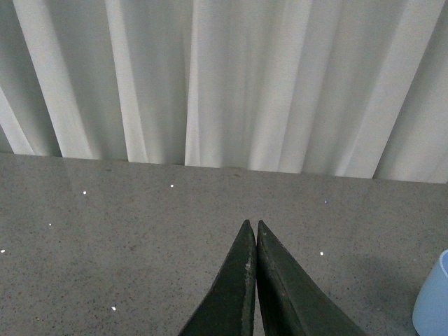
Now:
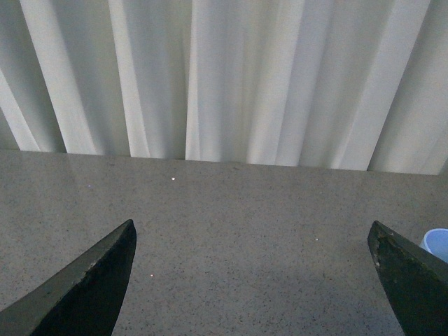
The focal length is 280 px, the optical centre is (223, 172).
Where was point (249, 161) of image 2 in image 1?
[251, 167]
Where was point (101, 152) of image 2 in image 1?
[98, 157]
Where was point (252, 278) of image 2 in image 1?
hidden
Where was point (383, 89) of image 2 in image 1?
[392, 95]
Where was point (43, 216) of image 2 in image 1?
[34, 225]
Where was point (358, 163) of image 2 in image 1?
[364, 170]
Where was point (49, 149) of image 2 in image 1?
[43, 153]
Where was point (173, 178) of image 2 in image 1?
[171, 185]
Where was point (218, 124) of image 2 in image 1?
[218, 129]
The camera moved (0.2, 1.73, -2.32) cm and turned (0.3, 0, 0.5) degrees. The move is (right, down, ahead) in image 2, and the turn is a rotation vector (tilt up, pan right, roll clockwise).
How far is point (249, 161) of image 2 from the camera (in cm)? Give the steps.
Same point in image 1: (251, 167)
Lens distortion: small
Corrected for the turn = (251, 167) rotated by (-0.3, 0, -0.5) degrees = (251, 168)
Parallax in y = 168 - 161 = 7 px, too small to triangulate
Estimated depth ≈ 67.2 cm
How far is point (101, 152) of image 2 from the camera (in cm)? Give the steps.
Same point in image 1: (98, 157)
Lens distortion: small
Corrected for the turn = (98, 157) rotated by (-0.3, 0, -0.5) degrees = (98, 160)
Parallax in y = 160 - 152 = 8 px, too small to triangulate
Estimated depth ≈ 68.3 cm
